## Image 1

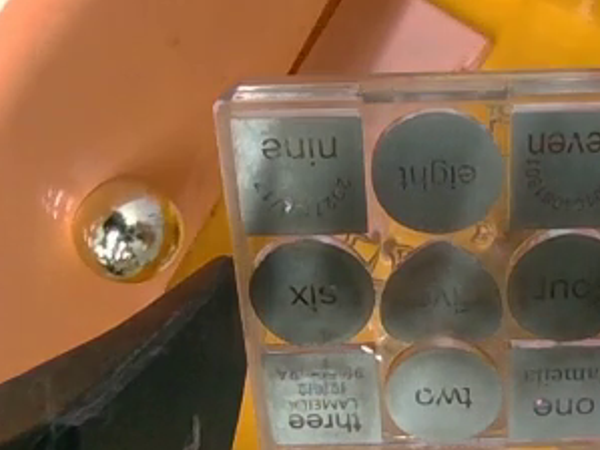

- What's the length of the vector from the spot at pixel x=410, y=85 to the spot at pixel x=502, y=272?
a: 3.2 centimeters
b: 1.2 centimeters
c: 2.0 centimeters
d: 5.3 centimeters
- a
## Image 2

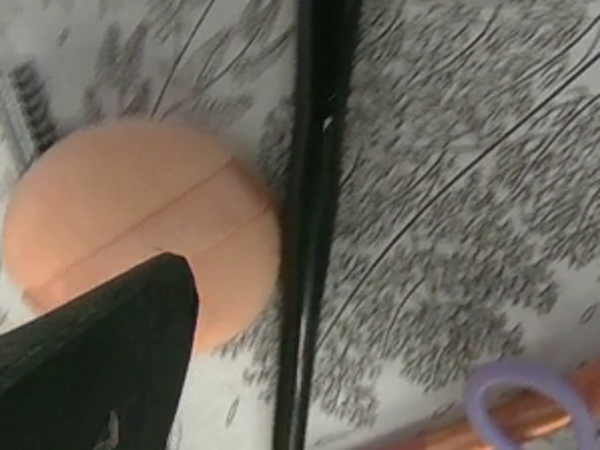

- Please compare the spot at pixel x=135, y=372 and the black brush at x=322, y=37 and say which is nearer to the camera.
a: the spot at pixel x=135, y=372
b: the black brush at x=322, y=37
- a
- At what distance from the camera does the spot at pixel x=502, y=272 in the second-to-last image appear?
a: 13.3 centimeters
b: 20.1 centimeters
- a
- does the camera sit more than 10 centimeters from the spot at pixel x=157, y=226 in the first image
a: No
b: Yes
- b
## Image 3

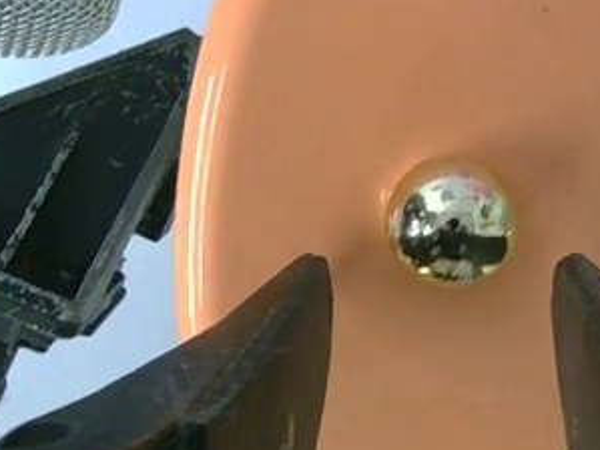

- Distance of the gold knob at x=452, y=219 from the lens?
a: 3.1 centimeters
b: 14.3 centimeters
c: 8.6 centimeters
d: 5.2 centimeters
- b
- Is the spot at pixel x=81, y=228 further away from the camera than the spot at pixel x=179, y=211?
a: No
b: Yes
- b
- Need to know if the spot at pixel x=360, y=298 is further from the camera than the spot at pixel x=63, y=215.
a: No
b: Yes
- a
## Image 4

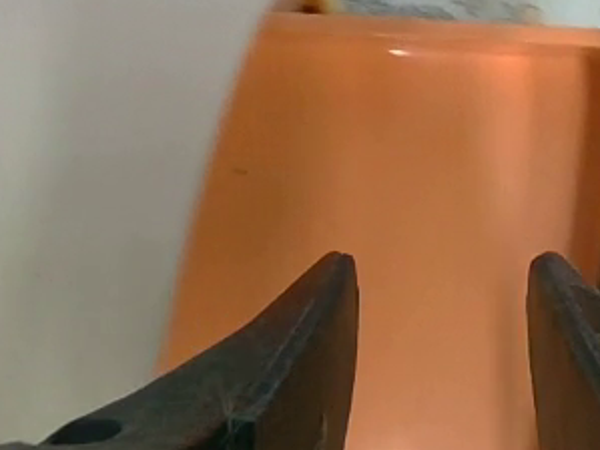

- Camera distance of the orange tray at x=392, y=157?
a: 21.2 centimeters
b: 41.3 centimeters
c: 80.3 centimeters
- a
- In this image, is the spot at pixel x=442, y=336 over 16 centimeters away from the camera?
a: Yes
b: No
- a
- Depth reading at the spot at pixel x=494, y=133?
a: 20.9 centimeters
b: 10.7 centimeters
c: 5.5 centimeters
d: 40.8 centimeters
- a
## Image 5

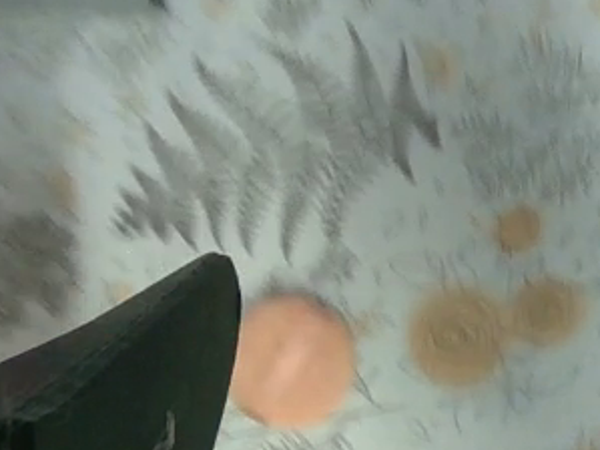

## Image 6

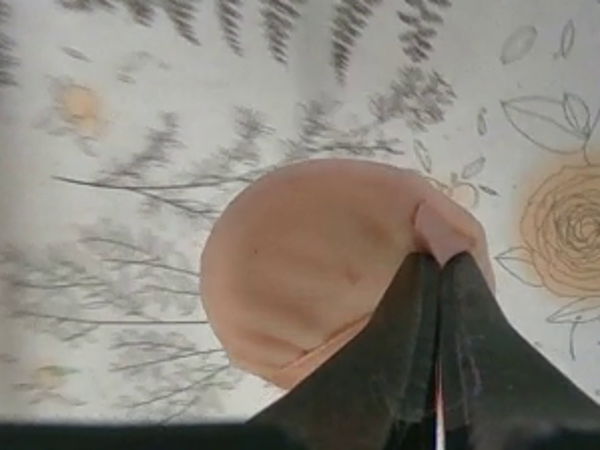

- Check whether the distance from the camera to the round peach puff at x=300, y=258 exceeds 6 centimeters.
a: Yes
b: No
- a
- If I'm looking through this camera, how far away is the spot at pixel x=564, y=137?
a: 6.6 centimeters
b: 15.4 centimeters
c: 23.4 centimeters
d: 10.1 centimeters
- c
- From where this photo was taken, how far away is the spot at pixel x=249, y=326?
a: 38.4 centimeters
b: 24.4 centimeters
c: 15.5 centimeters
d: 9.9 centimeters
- c
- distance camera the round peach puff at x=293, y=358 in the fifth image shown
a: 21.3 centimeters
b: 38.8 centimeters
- b
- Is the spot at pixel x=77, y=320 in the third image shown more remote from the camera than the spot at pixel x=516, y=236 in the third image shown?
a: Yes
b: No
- a
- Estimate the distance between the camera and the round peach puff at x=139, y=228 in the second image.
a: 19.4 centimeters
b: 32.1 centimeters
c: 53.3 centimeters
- a
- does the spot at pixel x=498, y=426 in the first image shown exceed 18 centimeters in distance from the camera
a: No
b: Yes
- a
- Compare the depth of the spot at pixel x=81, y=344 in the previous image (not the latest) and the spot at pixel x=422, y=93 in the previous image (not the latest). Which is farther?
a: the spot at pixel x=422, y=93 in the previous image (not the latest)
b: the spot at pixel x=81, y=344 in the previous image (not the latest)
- a
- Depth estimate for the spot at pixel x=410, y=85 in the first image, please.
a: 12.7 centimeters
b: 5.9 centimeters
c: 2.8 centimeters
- a
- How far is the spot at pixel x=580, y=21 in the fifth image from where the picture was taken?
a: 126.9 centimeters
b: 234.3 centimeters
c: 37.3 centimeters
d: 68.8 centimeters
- c
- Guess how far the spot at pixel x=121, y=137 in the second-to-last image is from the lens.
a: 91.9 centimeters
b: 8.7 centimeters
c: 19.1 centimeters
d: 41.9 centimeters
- d
